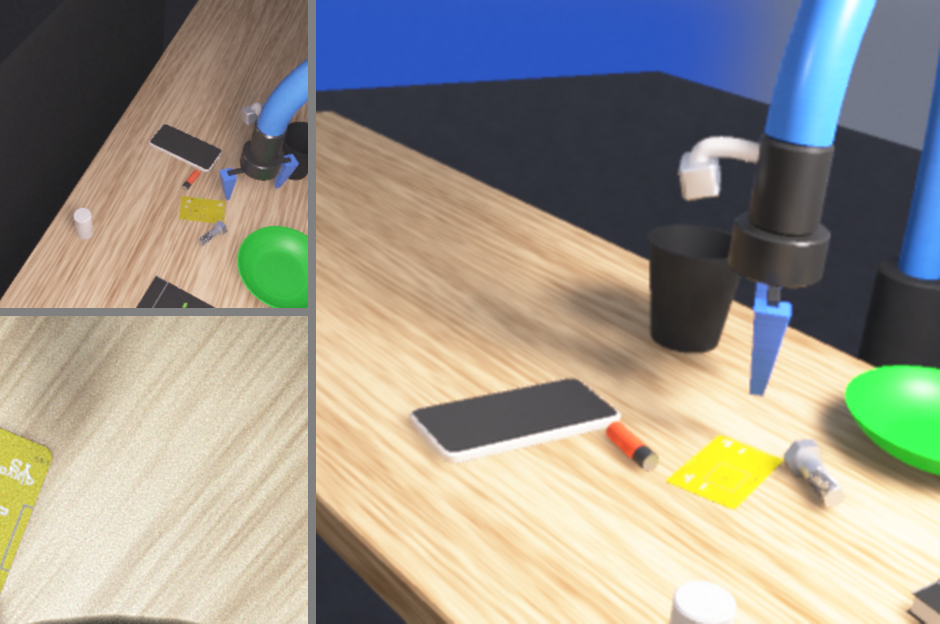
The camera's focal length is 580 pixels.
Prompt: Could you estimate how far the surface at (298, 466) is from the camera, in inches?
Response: 6.9 inches

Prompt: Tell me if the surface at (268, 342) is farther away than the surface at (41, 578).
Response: no

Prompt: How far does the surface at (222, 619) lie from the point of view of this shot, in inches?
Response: 7.5 inches

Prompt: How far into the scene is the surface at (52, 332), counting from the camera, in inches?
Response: 6.8 inches

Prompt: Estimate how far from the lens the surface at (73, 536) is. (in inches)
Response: 7.4 inches

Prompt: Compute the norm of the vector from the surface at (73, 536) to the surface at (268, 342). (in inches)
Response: 3.3 inches

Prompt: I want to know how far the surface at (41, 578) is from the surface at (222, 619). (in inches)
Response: 2.4 inches

